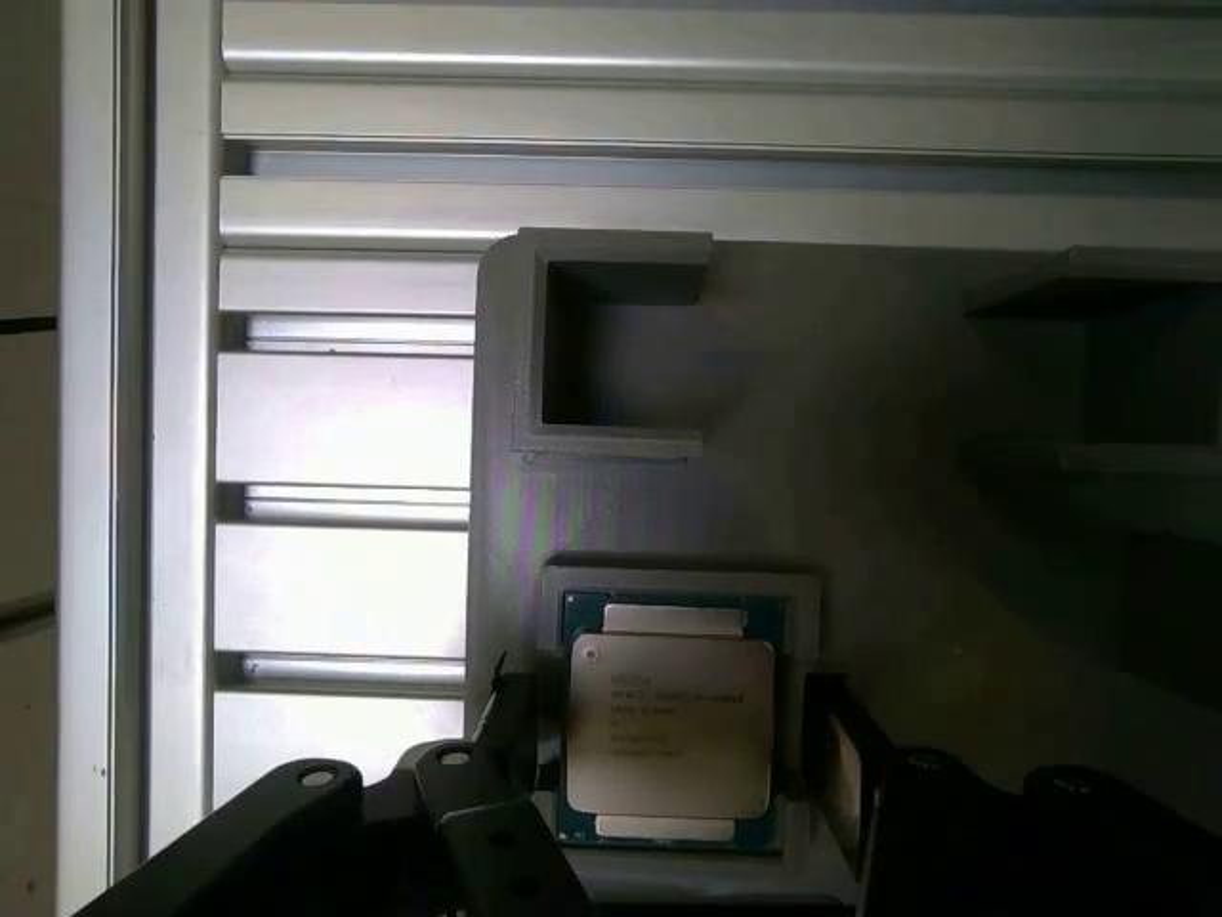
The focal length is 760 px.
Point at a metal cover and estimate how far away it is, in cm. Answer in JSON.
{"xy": [669, 736], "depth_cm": 15.3}
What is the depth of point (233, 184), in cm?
17.2
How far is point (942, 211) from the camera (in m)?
0.168
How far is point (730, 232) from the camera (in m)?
0.169
